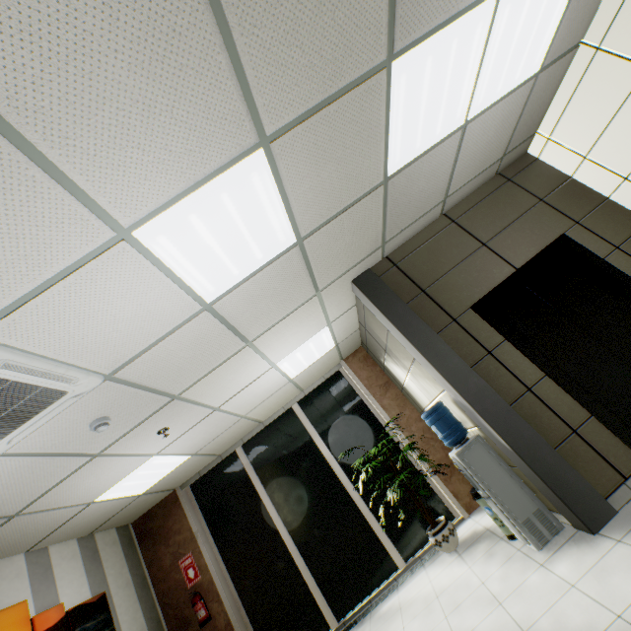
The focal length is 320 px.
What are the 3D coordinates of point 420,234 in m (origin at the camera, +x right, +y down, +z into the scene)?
(1.39, -1.08, 4.18)

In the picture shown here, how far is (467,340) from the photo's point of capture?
3.52 meters

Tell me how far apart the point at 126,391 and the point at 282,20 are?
119 inches

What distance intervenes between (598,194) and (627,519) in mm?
3615

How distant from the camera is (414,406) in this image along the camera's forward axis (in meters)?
5.81

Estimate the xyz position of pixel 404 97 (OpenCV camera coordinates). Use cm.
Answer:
(67, -163, 236)

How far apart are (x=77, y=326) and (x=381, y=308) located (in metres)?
2.94

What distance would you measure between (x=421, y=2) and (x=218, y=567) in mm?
7559

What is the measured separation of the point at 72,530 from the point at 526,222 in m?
7.49

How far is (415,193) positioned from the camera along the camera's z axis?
3.45 metres

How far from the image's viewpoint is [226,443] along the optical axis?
229 inches

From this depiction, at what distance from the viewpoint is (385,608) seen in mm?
4316

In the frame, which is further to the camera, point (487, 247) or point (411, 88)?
point (487, 247)

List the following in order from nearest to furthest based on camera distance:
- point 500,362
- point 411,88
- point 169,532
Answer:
point 411,88, point 500,362, point 169,532

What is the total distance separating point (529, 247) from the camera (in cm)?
384

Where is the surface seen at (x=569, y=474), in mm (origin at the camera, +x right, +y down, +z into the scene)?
(2302, 1444, 2861)

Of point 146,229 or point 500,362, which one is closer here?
point 146,229

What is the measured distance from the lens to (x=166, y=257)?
213cm

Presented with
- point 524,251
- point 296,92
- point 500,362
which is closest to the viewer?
point 296,92

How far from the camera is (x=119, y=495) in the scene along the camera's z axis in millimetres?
4602

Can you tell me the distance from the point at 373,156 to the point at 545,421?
9.80ft

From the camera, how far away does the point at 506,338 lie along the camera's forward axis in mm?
3439

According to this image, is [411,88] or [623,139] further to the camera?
[623,139]
